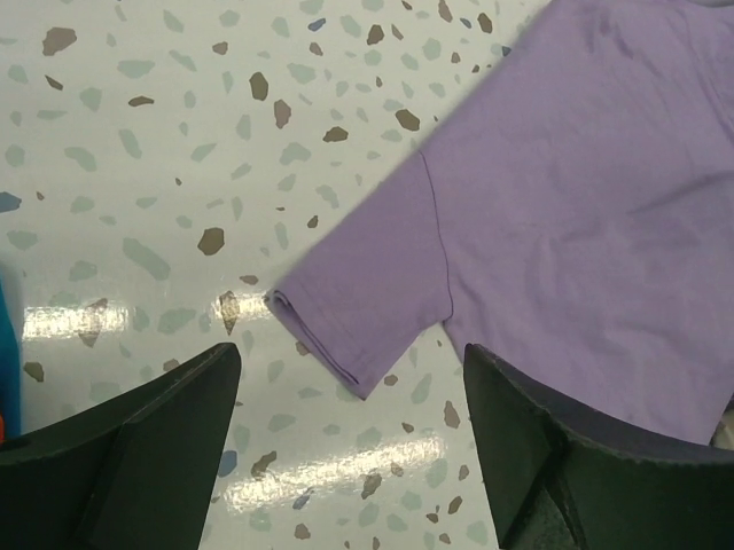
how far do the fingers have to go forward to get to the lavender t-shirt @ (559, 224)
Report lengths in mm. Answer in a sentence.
Depth-wise, along the approach, the lavender t-shirt @ (559, 224) lies in front of the fingers by 213 mm.
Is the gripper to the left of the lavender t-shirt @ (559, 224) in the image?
Yes.
